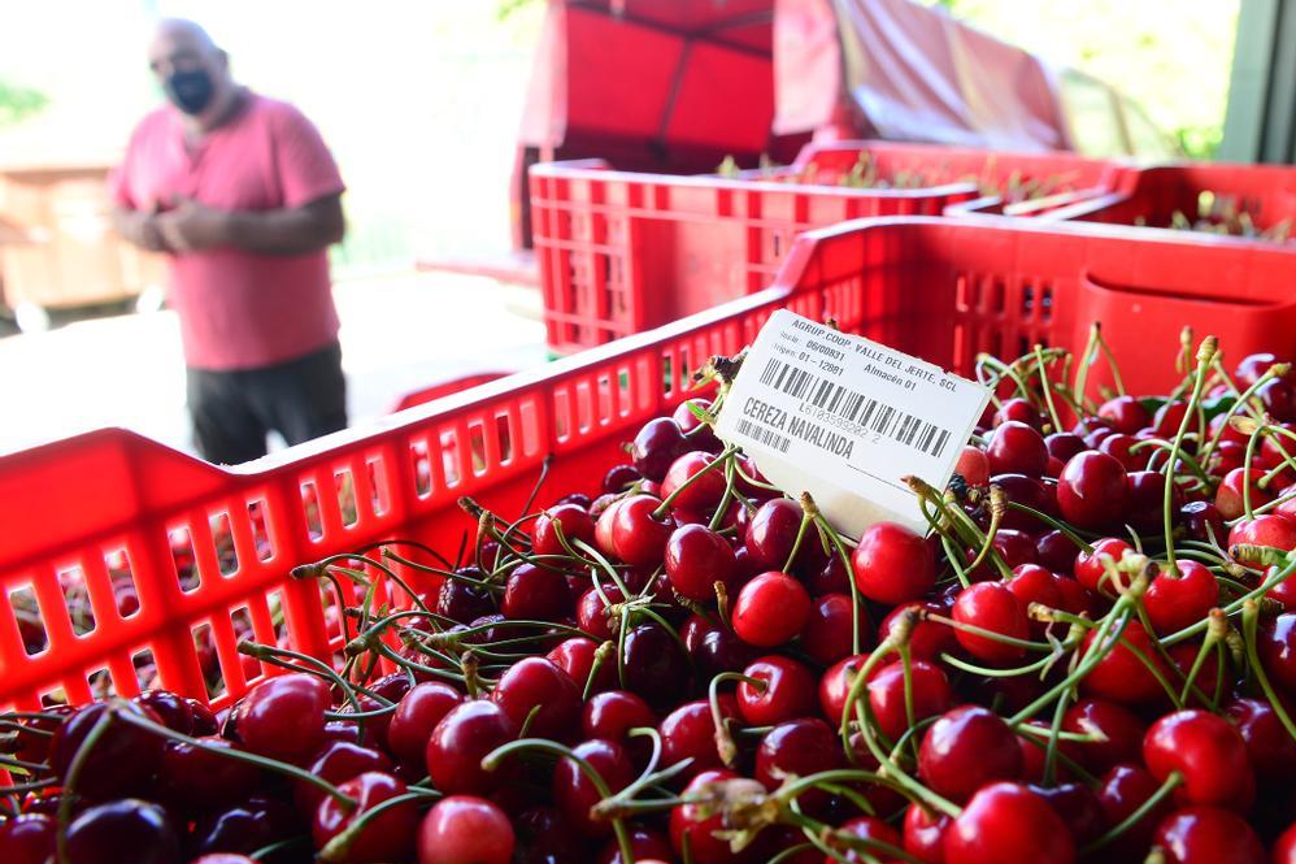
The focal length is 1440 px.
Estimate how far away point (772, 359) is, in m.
0.798
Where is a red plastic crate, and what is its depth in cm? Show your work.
Location: (740, 225)
Edge pixels: (539, 266), (1114, 164)
Apparent size = √((1114 − 539)² + (266 − 164)²) = 584 px
Physical size ≈ 58.0 cm
Distance from the camera = focal length × physical size ÷ apparent size = 1440 × 58.0 ÷ 584 = 143.0 cm
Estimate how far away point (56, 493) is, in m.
0.685
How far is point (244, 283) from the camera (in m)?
1.524
